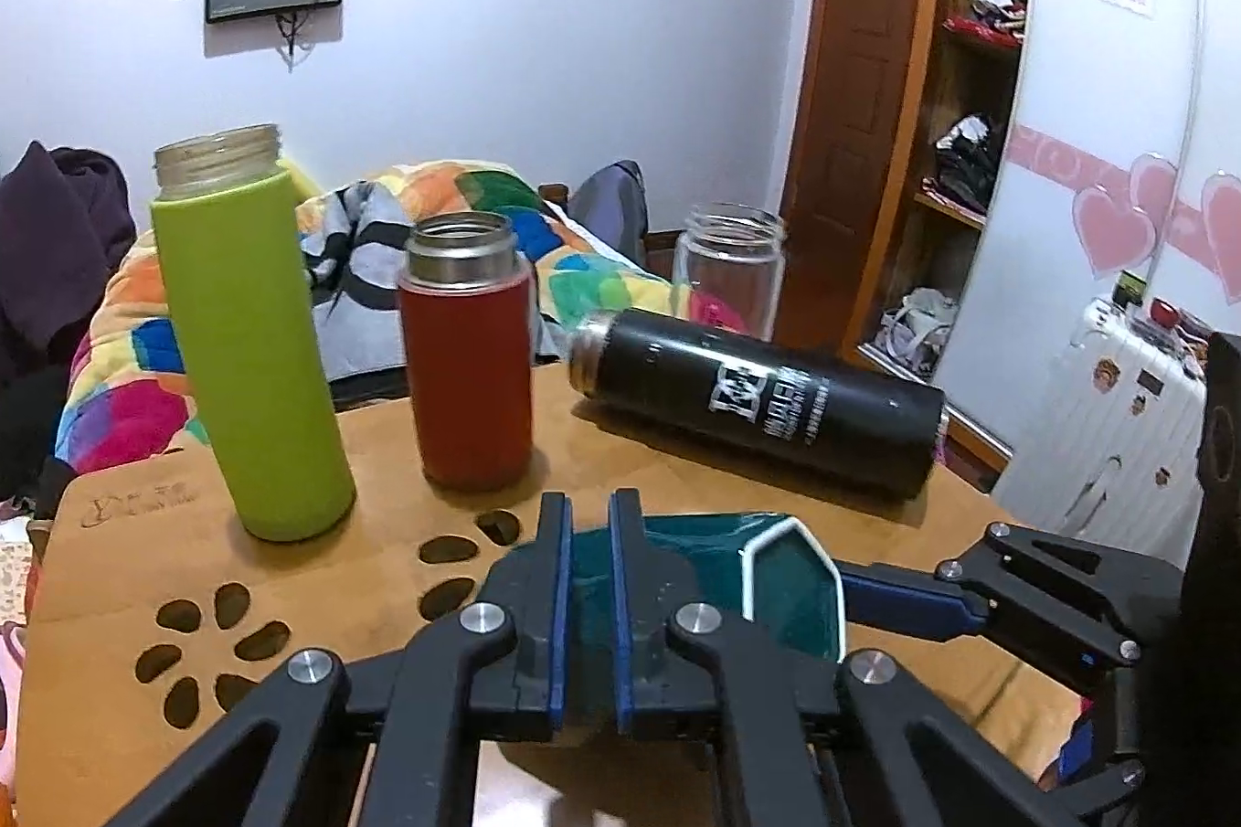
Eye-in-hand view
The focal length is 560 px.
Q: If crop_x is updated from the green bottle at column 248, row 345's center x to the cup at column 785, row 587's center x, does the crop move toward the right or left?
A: right
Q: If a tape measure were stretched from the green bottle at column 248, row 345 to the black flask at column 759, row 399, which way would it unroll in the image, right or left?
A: right
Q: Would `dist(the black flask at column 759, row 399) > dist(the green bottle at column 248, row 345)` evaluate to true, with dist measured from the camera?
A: yes
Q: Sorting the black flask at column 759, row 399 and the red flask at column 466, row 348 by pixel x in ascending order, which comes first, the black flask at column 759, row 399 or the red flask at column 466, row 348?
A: the red flask
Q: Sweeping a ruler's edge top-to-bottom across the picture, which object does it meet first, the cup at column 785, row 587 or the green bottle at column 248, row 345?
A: the green bottle
